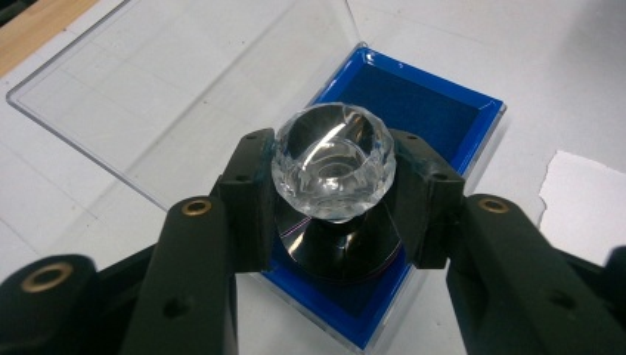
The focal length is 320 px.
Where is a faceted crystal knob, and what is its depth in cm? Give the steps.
Pixel: (332, 163)
Endpoints: (275, 151), (393, 172)
Span in the image = √((393 − 275)² + (172 − 151)²) = 120 px
Real span ≈ 3.5 cm
Distance = focal length × real span / span in the image = 320 × 3.5 / 120 = 9.3 cm
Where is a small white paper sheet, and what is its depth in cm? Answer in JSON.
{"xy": [583, 188], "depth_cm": 15.1}
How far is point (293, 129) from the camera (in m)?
0.096
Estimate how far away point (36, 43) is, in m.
0.273
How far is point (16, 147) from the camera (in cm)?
20.2
